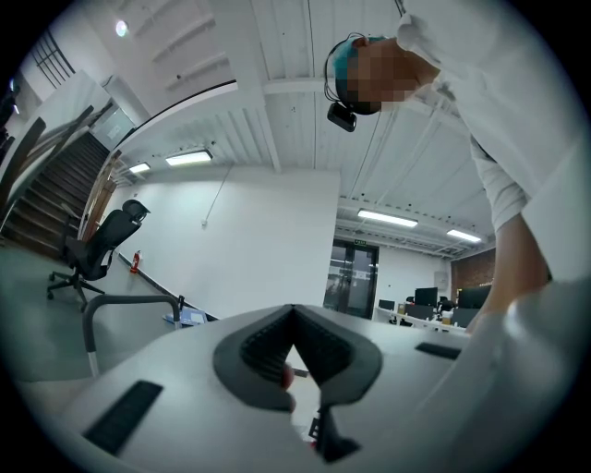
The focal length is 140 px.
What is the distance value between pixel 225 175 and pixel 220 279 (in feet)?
5.670

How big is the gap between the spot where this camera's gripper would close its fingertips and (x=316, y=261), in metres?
1.572

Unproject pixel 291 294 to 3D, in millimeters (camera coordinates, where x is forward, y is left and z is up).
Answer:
(1539, 53, -667)

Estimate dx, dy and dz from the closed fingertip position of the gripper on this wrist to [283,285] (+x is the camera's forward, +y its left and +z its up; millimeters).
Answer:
(1467, 148, -514)

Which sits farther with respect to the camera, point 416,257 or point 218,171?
point 416,257

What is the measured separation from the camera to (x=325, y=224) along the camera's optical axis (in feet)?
5.865

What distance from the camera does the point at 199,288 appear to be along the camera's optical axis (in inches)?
63.35

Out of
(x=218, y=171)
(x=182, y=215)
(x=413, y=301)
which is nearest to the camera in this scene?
(x=182, y=215)

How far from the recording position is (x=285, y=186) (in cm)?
200.5

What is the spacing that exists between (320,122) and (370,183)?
1283 mm

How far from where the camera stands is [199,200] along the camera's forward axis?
2.068 metres

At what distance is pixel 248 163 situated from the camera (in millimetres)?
2216

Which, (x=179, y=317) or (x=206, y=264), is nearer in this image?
(x=179, y=317)

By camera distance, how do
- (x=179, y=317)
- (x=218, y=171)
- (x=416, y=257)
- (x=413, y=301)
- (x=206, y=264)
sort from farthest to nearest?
1. (x=416, y=257)
2. (x=413, y=301)
3. (x=218, y=171)
4. (x=206, y=264)
5. (x=179, y=317)

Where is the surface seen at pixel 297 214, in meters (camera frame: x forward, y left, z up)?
(1.847, -0.025, 0.294)

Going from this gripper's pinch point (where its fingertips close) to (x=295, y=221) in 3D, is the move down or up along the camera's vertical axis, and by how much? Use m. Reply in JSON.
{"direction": "up", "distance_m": 0.257}

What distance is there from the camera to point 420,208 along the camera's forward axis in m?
2.222

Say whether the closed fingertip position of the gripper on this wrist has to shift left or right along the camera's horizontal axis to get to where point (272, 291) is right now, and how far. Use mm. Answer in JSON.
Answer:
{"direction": "left", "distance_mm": 278}

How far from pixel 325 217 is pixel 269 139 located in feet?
4.027

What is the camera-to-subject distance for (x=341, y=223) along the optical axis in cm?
339.1

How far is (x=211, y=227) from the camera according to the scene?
1.881 meters

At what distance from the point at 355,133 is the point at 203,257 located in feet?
8.400

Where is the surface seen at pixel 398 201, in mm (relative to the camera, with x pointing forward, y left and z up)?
(2287, -1972, 671)

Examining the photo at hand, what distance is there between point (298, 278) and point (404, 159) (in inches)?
82.66

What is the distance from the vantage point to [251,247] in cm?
174.6

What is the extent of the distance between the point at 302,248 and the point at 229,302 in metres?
1.141
